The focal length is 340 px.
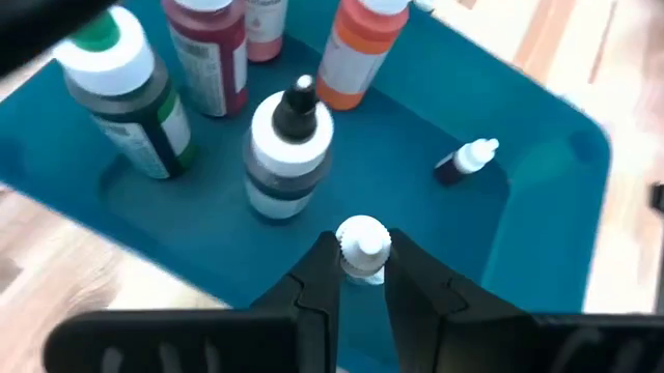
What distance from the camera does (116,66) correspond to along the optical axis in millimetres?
109

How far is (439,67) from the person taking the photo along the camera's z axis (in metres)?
0.22

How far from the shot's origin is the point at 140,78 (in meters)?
0.12

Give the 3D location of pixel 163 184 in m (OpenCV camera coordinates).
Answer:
(-0.099, -0.003, 0.193)

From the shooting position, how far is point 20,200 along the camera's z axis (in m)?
0.17

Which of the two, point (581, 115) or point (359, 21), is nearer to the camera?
point (359, 21)

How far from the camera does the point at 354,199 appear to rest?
0.730 feet

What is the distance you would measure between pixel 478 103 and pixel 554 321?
0.21 meters

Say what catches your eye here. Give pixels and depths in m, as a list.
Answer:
- small white cap (362, 246): 0.095 m
- teal tray (540, 207): 0.219 m

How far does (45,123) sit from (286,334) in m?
0.17

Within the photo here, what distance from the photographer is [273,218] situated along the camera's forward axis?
0.631 feet

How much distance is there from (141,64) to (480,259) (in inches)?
8.82

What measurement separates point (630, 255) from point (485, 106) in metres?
0.18

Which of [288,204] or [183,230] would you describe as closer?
[288,204]

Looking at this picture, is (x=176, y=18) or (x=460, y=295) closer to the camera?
(x=460, y=295)

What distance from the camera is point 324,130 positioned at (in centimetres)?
12.7

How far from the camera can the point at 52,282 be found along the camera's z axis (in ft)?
0.55

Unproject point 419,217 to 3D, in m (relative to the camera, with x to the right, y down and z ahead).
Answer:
(0.058, 0.019, 0.231)
